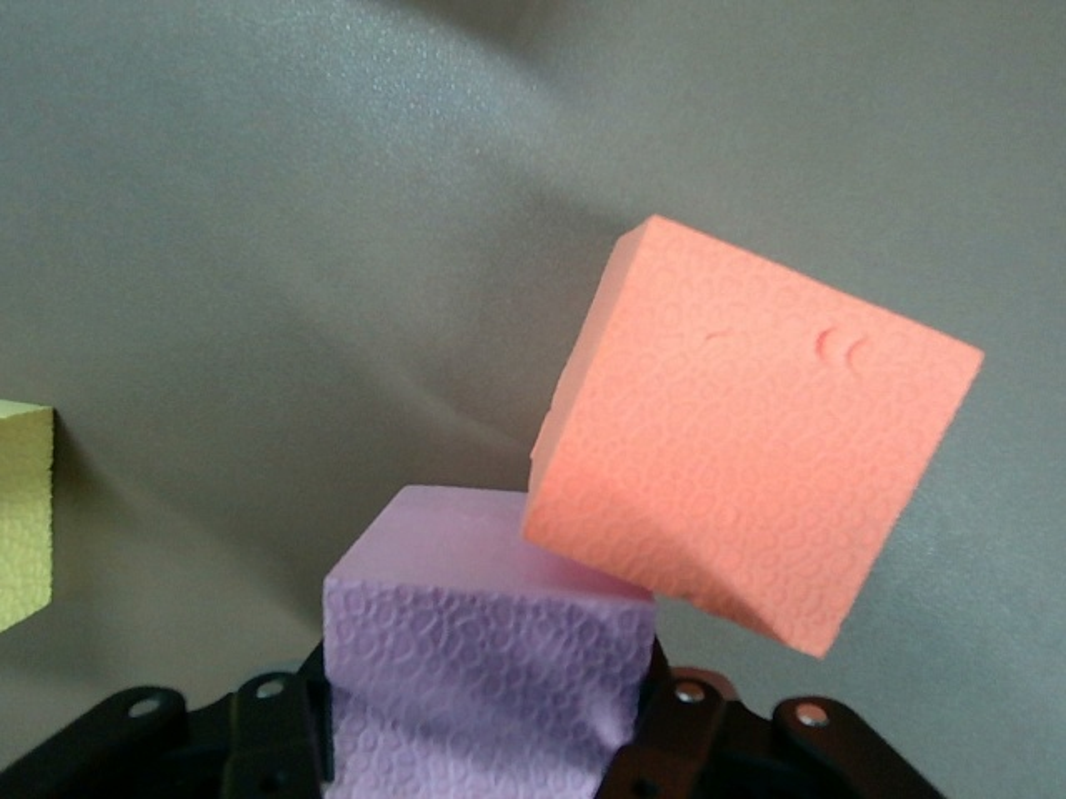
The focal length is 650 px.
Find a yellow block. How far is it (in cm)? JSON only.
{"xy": [20, 508], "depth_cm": 17.1}
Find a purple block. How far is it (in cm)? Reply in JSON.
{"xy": [483, 643], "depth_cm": 11.3}
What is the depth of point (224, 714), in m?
0.112
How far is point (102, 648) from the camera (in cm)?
19.0
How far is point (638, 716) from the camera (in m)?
0.119
